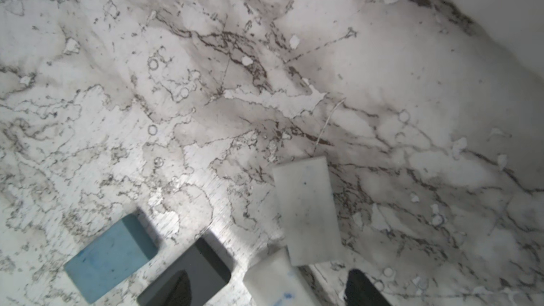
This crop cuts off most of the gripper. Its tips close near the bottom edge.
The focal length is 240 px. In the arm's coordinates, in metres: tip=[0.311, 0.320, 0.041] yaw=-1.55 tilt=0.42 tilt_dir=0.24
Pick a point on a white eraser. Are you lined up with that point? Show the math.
White eraser: at (284, 299)
Spot straight below the gripper: (276, 256)
Gap right in the picture ≈ 0.005 m
Gap up in the picture ≈ -0.020 m
Picture right, in the arm's axes = (cos(yaw), sin(yaw)) = (cos(-1.55), sin(-1.55)) = (0.021, -1.000)
Picture up, in the arm's axes = (-sin(yaw), cos(yaw)) = (1.000, 0.021)
Move = gap right × picture right + gap up × picture up = 0.005 × (0.021, -1.000) + (-0.020) × (1.000, 0.021) = (-0.020, -0.005) m
New position = tip + move = (0.311, 0.320) + (-0.020, -0.005) = (0.291, 0.315) m
Distance to move = √((-0.020)² + (-0.005)²) = 0.021 m
Lined up (within 0.02 m)? 0.021 ≥ 0.02, so no
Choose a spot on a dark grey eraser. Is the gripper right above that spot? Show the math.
Dark grey eraser: at (195, 269)
Spot straight below the gripper: (276, 256)
Gap right in the picture ≈ -0.041 m
Gap up in the picture ≈ -0.008 m
Picture right, in the arm's axes = (cos(yaw), sin(yaw)) = (cos(-1.55), sin(-1.55)) = (0.021, -1.000)
Picture up, in the arm's axes = (-sin(yaw), cos(yaw)) = (1.000, 0.021)
Move = gap right × picture right + gap up × picture up = -0.041 × (0.021, -1.000) + (-0.008) × (1.000, 0.021) = (-0.009, 0.041) m
New position = tip + move = (0.311, 0.320) + (-0.009, 0.041) = (0.302, 0.361) m
Distance to move = √((-0.009)² + 0.041²) = 0.042 m
Lined up (within 0.02 m)? 0.042 ≥ 0.02, so no
